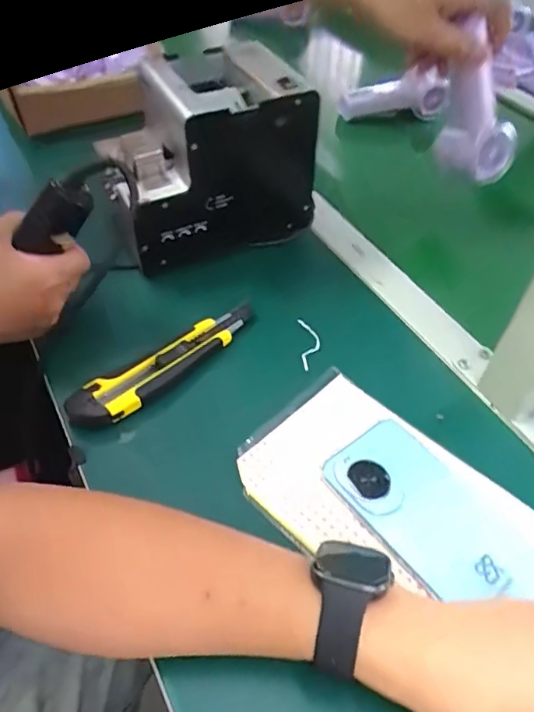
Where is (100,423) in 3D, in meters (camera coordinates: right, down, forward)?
(-0.124, 0.050, 0.403)

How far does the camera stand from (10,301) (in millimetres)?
409

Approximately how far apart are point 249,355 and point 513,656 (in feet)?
0.92

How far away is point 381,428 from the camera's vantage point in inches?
15.73

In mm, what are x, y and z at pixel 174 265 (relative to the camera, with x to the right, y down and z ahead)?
(-90, -89, 532)

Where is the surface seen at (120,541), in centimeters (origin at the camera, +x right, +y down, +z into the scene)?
(-7.9, 9.9, 29.0)

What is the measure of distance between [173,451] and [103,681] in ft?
0.66

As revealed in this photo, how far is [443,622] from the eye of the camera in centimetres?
26.7

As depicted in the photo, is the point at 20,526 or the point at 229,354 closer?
the point at 20,526

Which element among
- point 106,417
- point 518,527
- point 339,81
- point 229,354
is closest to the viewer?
point 518,527

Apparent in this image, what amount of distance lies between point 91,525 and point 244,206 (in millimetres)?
340

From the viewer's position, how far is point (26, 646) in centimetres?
46.7

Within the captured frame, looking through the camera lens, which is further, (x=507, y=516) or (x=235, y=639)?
(x=507, y=516)

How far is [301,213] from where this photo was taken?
0.56 m

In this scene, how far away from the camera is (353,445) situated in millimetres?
390

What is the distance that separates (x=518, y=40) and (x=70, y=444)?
101.5cm

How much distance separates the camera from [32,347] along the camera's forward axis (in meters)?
0.45

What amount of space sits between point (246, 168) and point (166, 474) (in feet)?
0.91

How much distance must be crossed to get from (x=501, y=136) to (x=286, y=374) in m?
0.34

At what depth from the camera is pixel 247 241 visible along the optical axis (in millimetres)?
555

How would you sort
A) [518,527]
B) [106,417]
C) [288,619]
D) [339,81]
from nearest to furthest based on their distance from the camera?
[288,619], [518,527], [106,417], [339,81]

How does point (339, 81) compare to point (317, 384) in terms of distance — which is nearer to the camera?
point (317, 384)

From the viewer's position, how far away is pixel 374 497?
1.184 feet
